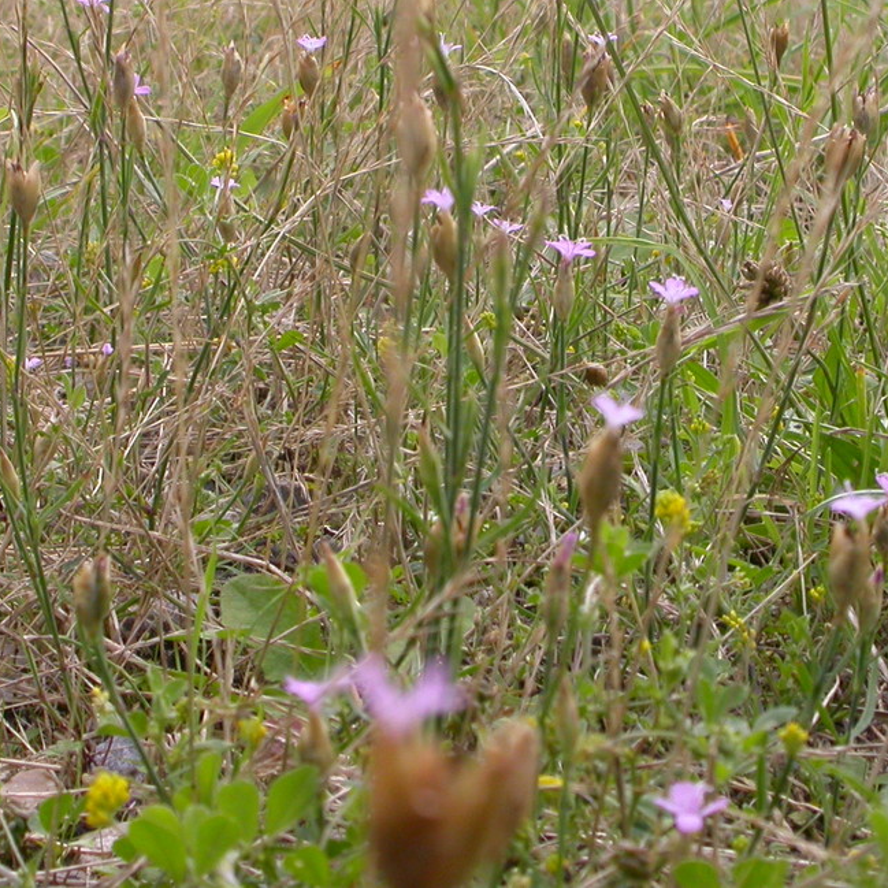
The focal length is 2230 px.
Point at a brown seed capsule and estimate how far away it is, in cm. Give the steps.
Position in the image: (599, 478)
Edge pixels: (591, 537), (608, 427)
Apparent size = √((608 - 591)² + (537 - 427)²) = 111 px
Real size ≈ 1.3 cm
Depth = focal length × real size / apparent size = 2230 × 1.3 / 111 = 26.1 cm
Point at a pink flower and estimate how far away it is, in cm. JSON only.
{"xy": [405, 702], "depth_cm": 18.8}
